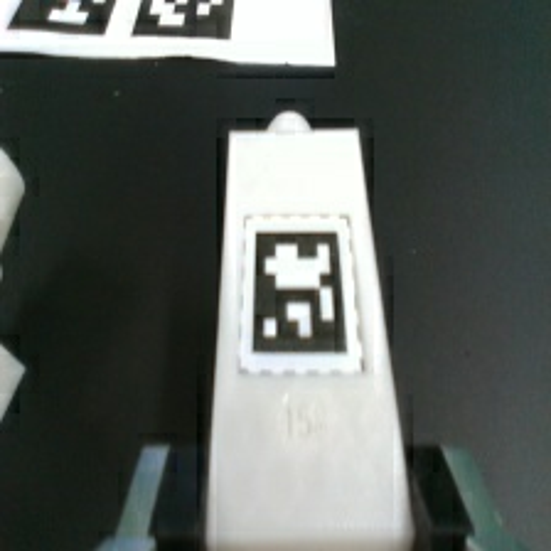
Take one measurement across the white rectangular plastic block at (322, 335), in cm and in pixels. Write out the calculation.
Physical size ≈ 3.1 cm
Edges: (220, 335), (384, 335)
Size in the image = 384 − 220 = 164 px
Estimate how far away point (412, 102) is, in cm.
17.1
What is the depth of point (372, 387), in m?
0.076
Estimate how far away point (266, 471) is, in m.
0.062
